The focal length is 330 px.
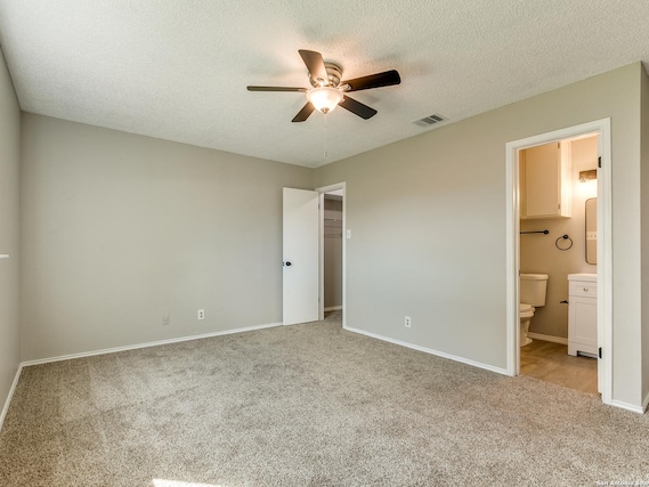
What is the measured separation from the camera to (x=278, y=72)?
2.49m

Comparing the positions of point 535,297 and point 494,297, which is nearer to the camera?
point 494,297

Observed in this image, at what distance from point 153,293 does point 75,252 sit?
34.6 inches

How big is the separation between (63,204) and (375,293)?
361cm

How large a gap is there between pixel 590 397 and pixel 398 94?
9.23 feet

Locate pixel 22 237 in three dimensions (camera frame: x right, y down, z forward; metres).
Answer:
(-2.90, -0.06, 3.25)

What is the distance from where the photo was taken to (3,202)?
2.43m

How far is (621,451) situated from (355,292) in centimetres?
307

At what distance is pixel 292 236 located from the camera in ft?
16.5

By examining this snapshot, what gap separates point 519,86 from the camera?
105 inches

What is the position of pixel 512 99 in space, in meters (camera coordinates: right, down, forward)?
(1.65, -1.26, 2.90)

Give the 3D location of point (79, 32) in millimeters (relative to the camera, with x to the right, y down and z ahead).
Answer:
(-1520, -1309, 2093)

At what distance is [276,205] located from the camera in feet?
16.4

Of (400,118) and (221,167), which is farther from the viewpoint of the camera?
(221,167)

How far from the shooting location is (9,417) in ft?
7.39

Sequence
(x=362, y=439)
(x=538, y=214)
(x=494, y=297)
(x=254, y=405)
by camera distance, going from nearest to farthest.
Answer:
(x=362, y=439), (x=254, y=405), (x=494, y=297), (x=538, y=214)

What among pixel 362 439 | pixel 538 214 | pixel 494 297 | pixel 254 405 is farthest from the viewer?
pixel 538 214

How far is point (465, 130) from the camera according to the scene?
3.34 metres

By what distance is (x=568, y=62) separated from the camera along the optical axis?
7.57 feet

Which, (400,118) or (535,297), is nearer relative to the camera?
(400,118)

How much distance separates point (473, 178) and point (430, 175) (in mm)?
518

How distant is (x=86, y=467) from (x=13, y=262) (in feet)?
6.49

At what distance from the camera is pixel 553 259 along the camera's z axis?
4168mm
